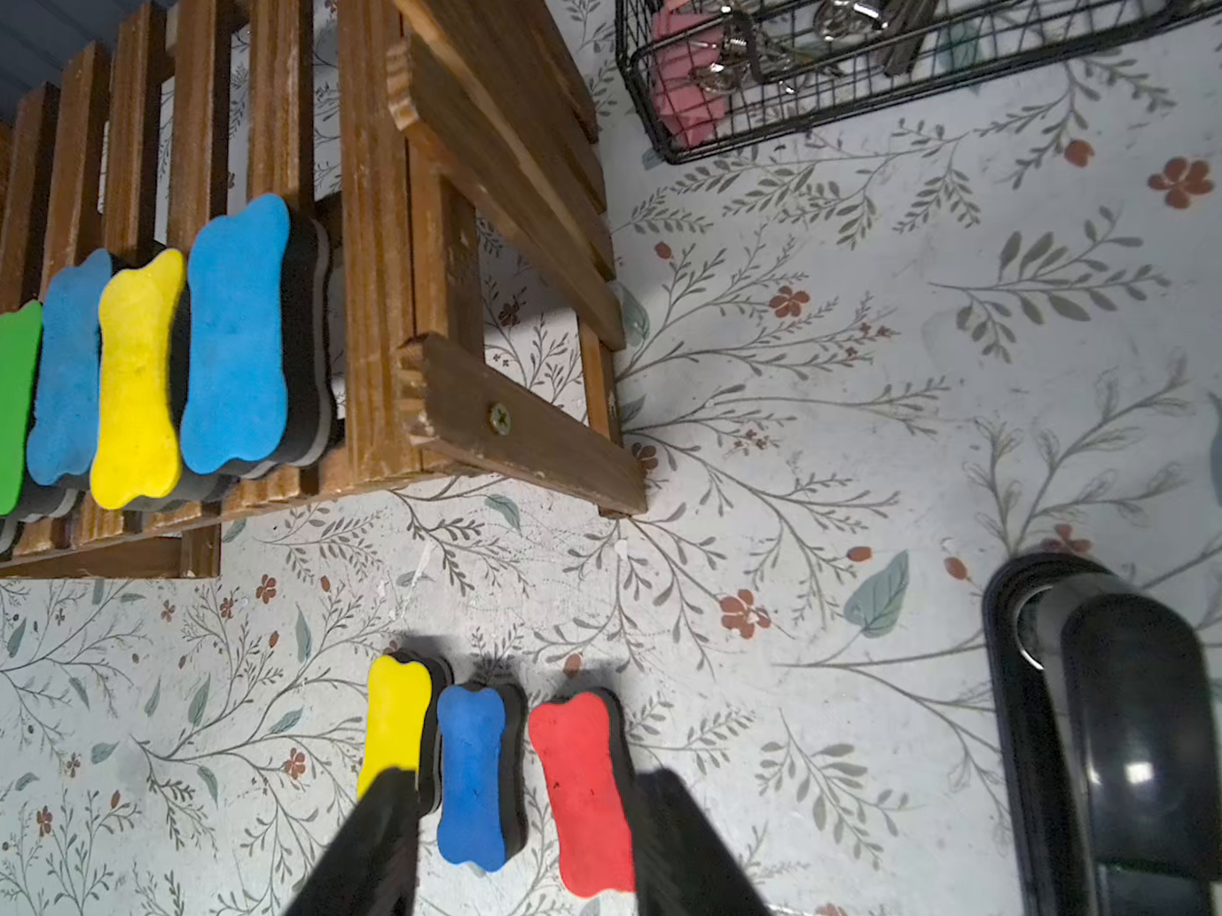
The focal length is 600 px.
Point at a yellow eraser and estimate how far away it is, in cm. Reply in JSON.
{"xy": [134, 467], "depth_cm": 17.2}
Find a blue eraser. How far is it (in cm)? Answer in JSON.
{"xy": [69, 368], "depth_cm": 19.7}
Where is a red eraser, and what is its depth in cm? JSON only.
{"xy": [571, 730], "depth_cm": 25.5}
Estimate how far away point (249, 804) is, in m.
0.353
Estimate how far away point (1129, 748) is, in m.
0.151
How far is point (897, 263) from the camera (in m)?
0.250
